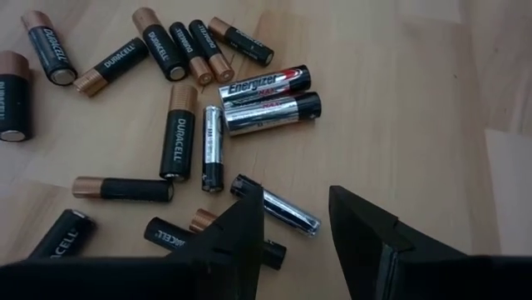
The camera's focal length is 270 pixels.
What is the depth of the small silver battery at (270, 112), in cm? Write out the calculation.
True size ≈ 4.7 cm
Endpoints: (226, 122), (320, 103)
Apparent size = √((320 − 226)² + (122 − 103)²) = 96 px
Depth = focal length × true size / apparent size = 270 × 4.7 / 96 = 13.2 cm
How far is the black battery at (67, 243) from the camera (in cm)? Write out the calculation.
True size ≈ 1.4 cm
Endpoints: (49, 230), (78, 252)
Apparent size = √((78 − 49)² + (252 − 230)²) = 36 px
Depth = focal length × true size / apparent size = 270 × 1.4 / 36 = 10.5 cm
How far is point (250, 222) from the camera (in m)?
0.076
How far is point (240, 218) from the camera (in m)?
0.076
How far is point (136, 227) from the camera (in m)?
0.119
